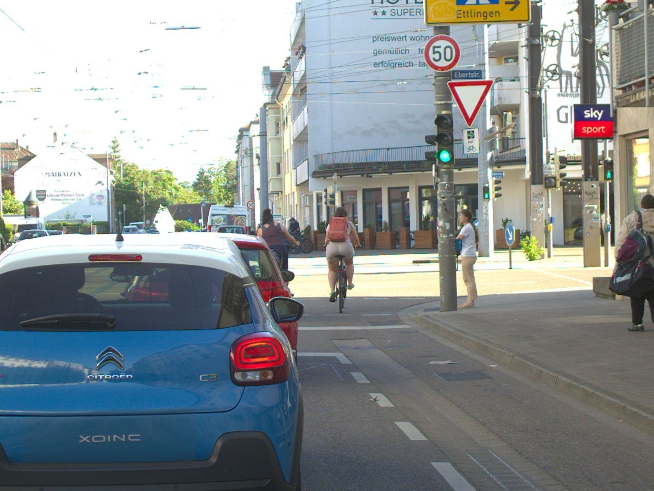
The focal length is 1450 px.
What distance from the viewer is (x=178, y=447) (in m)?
5.97

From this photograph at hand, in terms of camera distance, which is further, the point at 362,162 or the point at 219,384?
the point at 362,162

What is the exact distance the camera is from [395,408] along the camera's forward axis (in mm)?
12302

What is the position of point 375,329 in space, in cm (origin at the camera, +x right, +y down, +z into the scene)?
(71, 123, 2141)

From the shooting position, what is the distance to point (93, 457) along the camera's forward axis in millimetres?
6096

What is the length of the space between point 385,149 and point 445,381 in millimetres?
59957

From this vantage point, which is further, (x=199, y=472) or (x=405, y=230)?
(x=405, y=230)

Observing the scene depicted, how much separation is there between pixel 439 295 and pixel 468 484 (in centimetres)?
2045

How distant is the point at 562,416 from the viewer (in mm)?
11439

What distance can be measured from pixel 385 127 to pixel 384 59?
3.47 m

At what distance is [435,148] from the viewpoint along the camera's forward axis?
244 ft

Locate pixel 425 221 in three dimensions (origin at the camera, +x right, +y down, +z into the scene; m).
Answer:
(4.77, -1.15, 70.53)

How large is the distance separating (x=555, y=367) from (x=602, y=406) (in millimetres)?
2213

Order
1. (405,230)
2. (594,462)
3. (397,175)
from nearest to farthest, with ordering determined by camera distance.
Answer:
(594,462)
(405,230)
(397,175)

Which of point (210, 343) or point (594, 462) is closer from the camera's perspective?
point (210, 343)

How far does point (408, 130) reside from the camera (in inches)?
2918

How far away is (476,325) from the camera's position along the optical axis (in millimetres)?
19522

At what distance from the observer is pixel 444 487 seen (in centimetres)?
855

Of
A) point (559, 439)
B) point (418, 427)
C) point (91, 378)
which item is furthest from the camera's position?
point (418, 427)

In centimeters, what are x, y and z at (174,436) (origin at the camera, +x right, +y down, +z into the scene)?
(-63, 78, 595)

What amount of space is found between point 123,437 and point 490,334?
12.3 m

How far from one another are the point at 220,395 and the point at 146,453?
1.28 feet

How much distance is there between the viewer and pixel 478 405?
1243 centimetres
